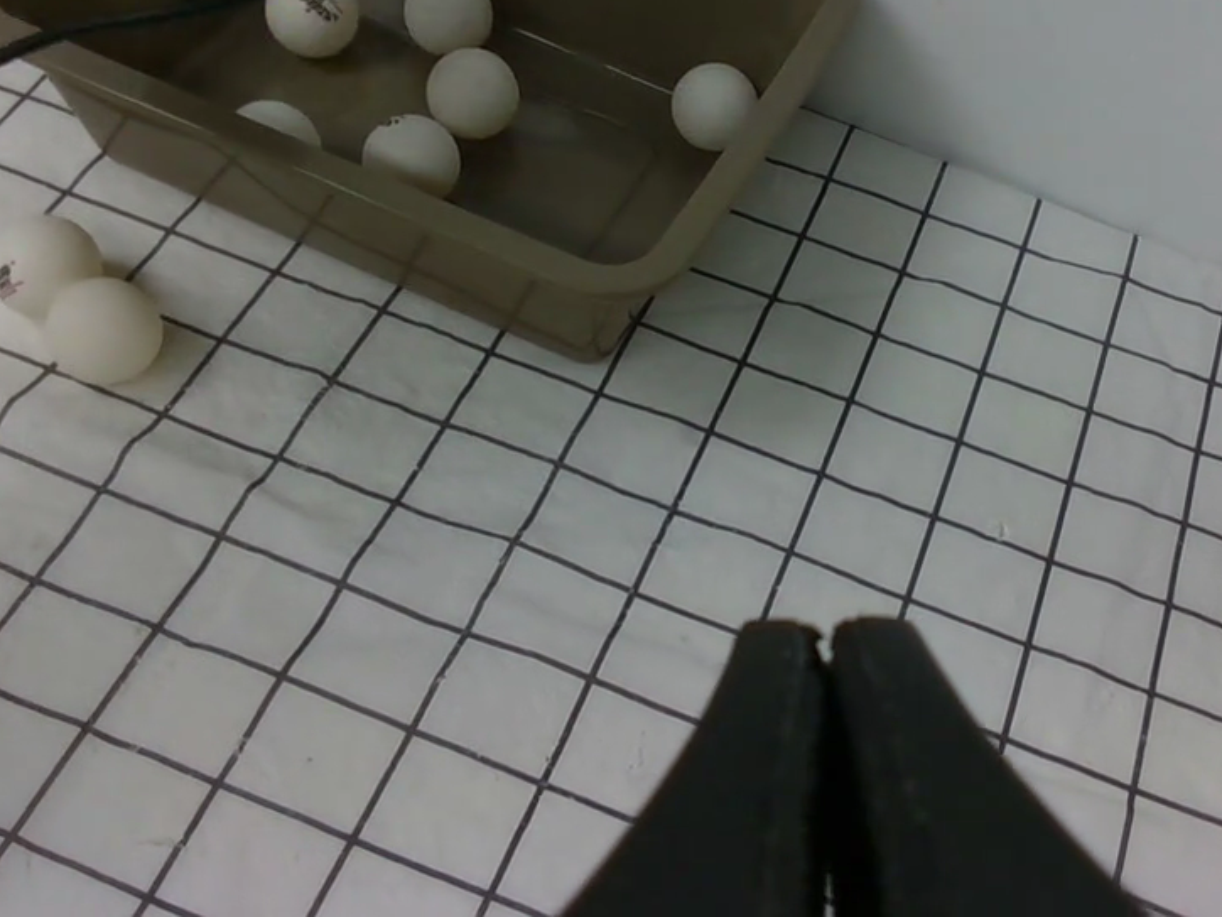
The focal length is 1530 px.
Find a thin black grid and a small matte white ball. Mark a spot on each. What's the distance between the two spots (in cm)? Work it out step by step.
Thin black grid: at (1167, 294), depth ≈ 69.7 cm
Small matte white ball: at (446, 2), depth ≈ 69.9 cm
Gap in the image plane ≈ 35.4 cm
Depth gap = 69.9 − 69.7 = 0.2 cm
Straight-line distance = √(gap in the image plane² + depth gap²) = √(35.4² + 0.2²) = 35.4 cm
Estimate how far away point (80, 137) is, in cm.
66.2
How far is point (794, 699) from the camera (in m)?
0.100
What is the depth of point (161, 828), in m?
0.489
